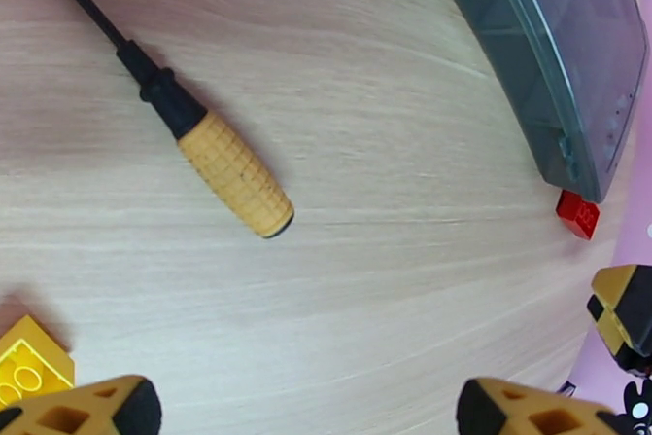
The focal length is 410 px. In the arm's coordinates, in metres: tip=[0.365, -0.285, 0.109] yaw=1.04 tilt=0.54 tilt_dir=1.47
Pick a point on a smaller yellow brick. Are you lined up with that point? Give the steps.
Smaller yellow brick: pixel (17, 375)
Going straight down, the gripper lands at: (202, 261)
Error right in the picture ≈ -0.094 m
Error up in the picture ≈ -0.031 m
Picture right, in the arm's axes = (cos(yaw), sin(yaw)) = (cos(1.04), sin(1.04)) = (0.506, 0.862)
Picture up, in the arm's axes = (-sin(yaw), cos(yaw)) = (-0.862, 0.506)
Move = error right * picture right + error up * picture up = -0.094 * (0.506, 0.862) + (-0.031) * (-0.862, 0.506) = (-0.021, -0.097) m
Goal = tip + move = (0.365, -0.285) + (-0.021, -0.097) = (0.344, -0.382) m
Distance to move = sqrt((-0.021)^2 + (-0.097)^2) = 0.099 m
Lined up (within 0.02 m)? 0.099 >= 0.02, so no
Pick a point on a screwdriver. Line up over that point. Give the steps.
Screwdriver: pixel (205, 140)
Going straight down, the gripper lands at: (202, 261)
Error right in the picture ≈ -0.001 m
Error up in the picture ≈ 0.054 m
Picture right, in the arm's axes = (cos(yaw), sin(yaw)) = (cos(1.04), sin(1.04)) = (0.506, 0.862)
Picture up, in the arm's axes = (-sin(yaw), cos(yaw)) = (-0.862, 0.506)
Move = error right * picture right + error up * picture up = -0.001 * (0.506, 0.862) + 0.054 * (-0.862, 0.506) = (-0.047, 0.026) m
Goal = tip + move = (0.365, -0.285) + (-0.047, 0.026) = (0.318, -0.259) m
Distance to move = sqrt((-0.047)^2 + 0.026^2) = 0.054 m
Lined up already (within 0.02 m)? 0.054 >= 0.02, so no
